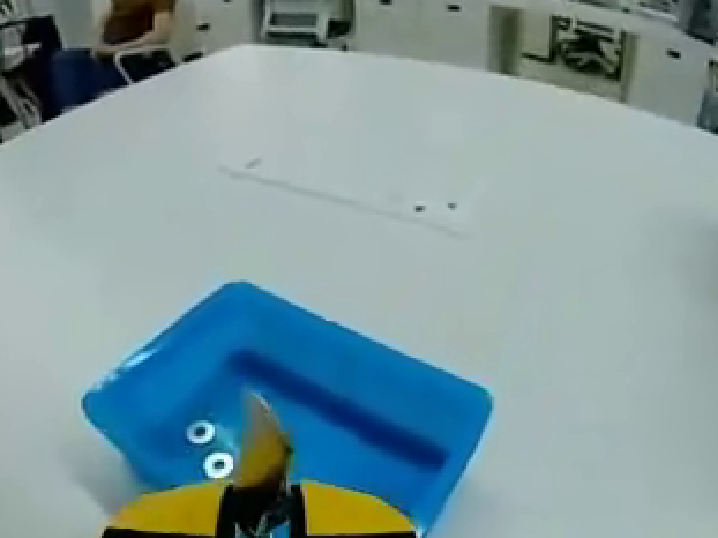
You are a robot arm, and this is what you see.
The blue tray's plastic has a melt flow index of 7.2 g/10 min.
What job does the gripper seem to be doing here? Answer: Picking up or dropping off small rings
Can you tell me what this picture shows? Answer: A yellow and black gripper reaches over a blue tray holding two small metal rings on a white table, with a seated person and white cabinets in the background.
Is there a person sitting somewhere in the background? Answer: Yes, someone is seated at the upper left.
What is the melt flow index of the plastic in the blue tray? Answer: 7.2 g/10 min
What distance is the spot @ (368, 405) from the camera at? Answer in a sentence. Answer: Seen from the camera, the spot @ (368, 405) lies at a depth of 0.264 m.
